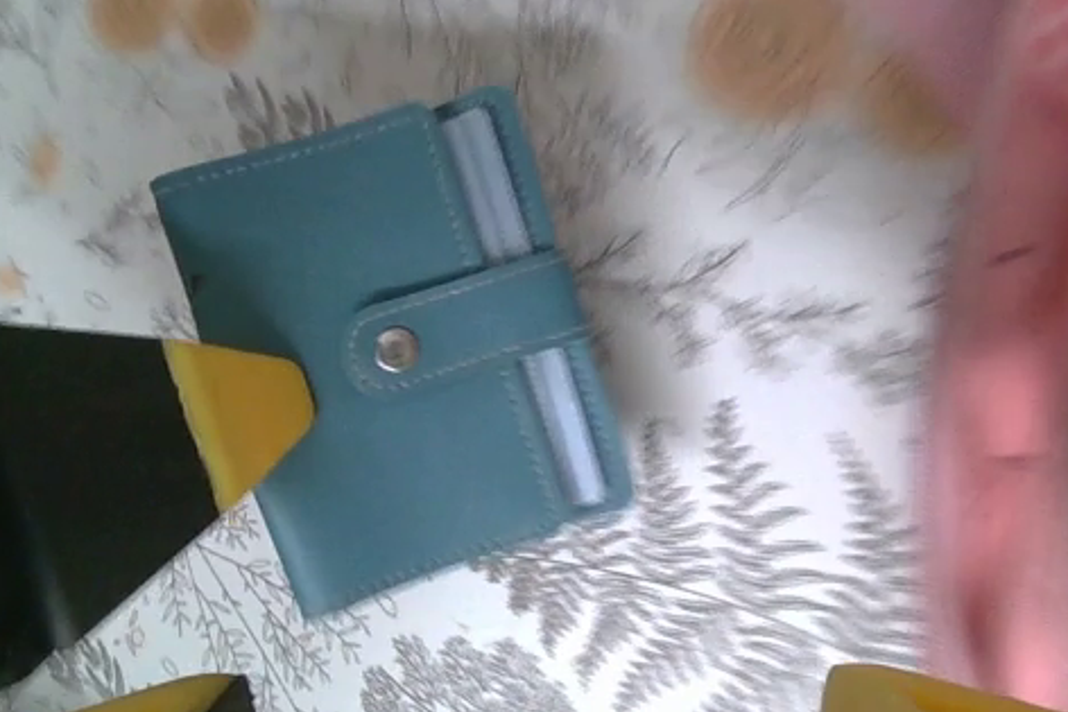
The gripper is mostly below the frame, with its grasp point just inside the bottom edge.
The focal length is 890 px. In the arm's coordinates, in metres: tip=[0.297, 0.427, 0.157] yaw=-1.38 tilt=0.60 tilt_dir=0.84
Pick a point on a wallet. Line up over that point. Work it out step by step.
Wallet: at (379, 252)
Spot straight below the gripper: (744, 524)
Error right in the image ≈ -0.070 m
Error up in the image ≈ 0.068 m
Image right, in the arm's axes = (cos(yaw), sin(yaw)) = (cos(-1.38), sin(-1.38)) = (0.190, -0.982)
Image up, in the arm's axes = (-sin(yaw), cos(yaw)) = (0.982, 0.190)
Move = error right × image right + error up × image up = -0.070 × (0.190, -0.982) + 0.068 × (0.982, 0.190) = (0.053, 0.082) m
Target = tip + move = (0.297, 0.427) + (0.053, 0.082) = (0.350, 0.509) m
Length of the move = √(0.053² + 0.082²) = 0.098 m
Lined up before the move (within 0.02 m)? 0.098 ≥ 0.02, so no
